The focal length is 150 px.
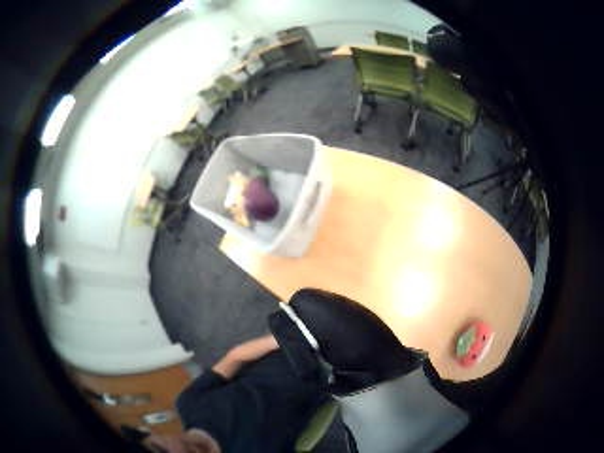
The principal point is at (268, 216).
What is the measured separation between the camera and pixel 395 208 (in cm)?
29.2

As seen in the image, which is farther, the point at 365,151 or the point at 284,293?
the point at 365,151

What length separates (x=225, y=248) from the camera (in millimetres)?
510

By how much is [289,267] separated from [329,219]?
0.539 ft

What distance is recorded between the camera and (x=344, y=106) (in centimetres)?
134.6

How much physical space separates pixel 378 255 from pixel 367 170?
9.02 inches

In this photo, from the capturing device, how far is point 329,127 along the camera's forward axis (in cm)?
136.7

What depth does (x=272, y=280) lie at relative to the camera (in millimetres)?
394

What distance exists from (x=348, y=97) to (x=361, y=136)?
0.758 metres

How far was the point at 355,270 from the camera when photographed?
305mm

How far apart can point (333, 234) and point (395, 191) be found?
0.206 meters

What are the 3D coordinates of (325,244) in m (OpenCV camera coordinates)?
(0.145, 0.070, 0.354)

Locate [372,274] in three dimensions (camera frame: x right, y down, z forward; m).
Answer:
(0.246, 0.137, 0.284)

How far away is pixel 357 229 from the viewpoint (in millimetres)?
327

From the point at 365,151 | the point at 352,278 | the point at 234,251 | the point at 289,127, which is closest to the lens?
the point at 352,278

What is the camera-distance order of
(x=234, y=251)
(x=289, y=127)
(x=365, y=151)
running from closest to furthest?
(x=234, y=251), (x=365, y=151), (x=289, y=127)

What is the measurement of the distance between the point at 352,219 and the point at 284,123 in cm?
181.8

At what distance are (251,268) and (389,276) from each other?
37.6cm

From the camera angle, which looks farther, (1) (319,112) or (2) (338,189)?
(1) (319,112)

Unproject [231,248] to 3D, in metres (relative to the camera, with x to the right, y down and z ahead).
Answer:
(-0.129, 0.110, 0.494)

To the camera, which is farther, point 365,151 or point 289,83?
point 289,83

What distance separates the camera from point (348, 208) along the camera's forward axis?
0.350 m

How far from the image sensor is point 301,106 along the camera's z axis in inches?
65.15
